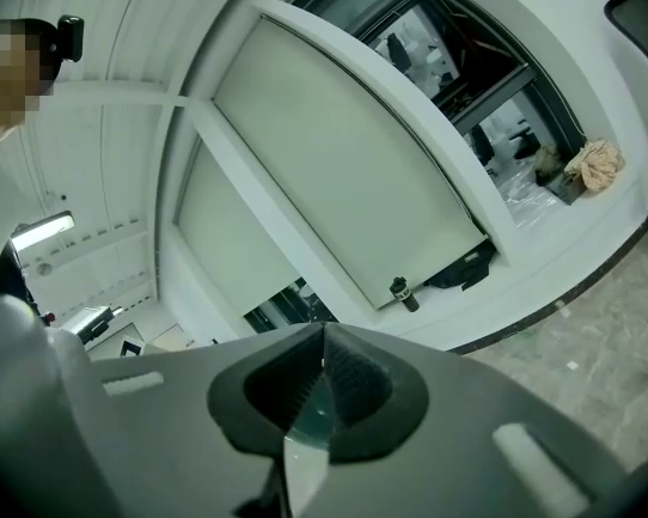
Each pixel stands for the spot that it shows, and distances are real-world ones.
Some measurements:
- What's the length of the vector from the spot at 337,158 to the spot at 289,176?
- 0.309 meters
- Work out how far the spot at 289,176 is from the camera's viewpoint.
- 0.962 meters
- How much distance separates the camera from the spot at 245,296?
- 1.762 meters
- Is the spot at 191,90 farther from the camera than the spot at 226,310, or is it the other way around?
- The spot at 226,310
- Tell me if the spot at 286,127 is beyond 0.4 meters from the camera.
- Yes
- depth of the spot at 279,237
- 1.015 meters
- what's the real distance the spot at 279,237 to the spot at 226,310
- 1.518 meters
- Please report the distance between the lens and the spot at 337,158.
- 0.811 meters
